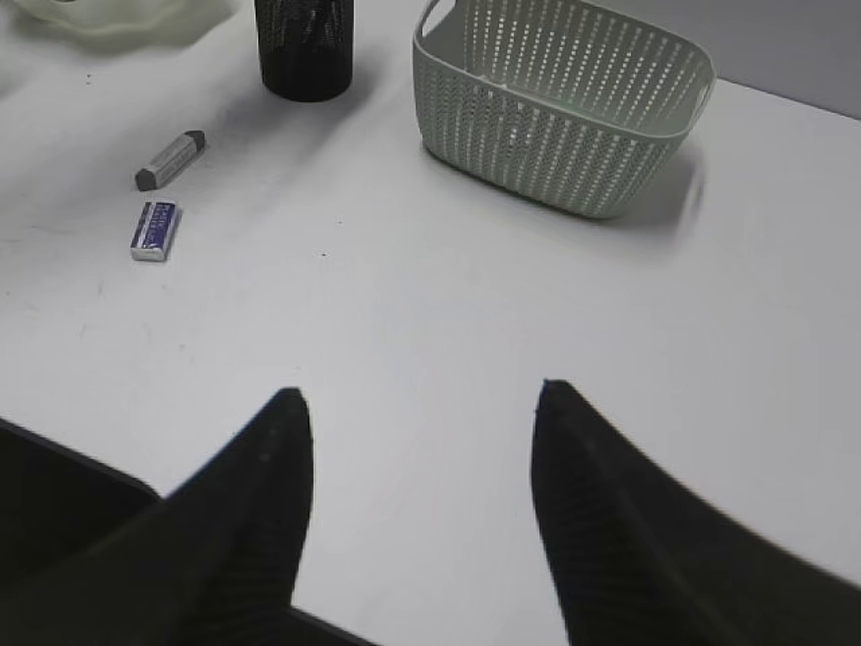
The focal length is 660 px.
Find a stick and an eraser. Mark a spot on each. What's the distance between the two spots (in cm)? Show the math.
Stick: at (170, 160), depth ≈ 47.2 cm
Eraser: at (156, 229), depth ≈ 43.4 cm
Gap in the image plane ≈ 5.3 cm
Depth gap = 47.2 - 43.4 = 3.8 cm
Distance = √(gap in the image plane² + depth gap²) = √(5.3² + 3.8²) = 6.5 cm
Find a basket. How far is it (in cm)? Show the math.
Pixel: (558, 109)
Opposite edges: (413, 48), (680, 145)
Size in pixels = √((680 - 413)² + (145 - 48)²) = 284 px
True size ≈ 19.0 cm
Distance from the camera = focal length × true size / size in pixels = 660 × 19.0 / 284 = 44.2 cm
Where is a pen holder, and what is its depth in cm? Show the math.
Pixel: (306, 55)
Opposite edges: (258, 51), (353, 51)
Size in pixels = 353 - 258 = 95 px
True size ≈ 7.6 cm
Distance from the camera = focal length × true size / size in pixels = 660 × 7.6 / 95 = 52.8 cm
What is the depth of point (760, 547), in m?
0.072
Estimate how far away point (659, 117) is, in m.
0.538
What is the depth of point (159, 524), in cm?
7.6
